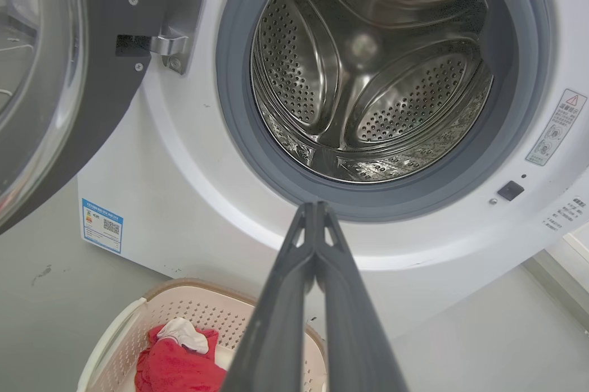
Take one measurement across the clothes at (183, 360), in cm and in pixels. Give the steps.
True size ≈ 11.5 cm
Edge pixels: (138, 360), (215, 360)
Apparent size = 215 - 138 = 77 px
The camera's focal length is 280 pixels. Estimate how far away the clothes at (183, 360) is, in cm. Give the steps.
Depth = focal length * true size / apparent size = 280 * 11.5 / 77 = 41.8 cm
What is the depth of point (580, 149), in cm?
28.9
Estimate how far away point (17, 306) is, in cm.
40.4
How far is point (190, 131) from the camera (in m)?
0.349
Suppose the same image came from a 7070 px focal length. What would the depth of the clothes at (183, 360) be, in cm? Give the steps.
Depth = focal length * true size / apparent size = 7070 * 11.5 / 77 = 1055.9 cm
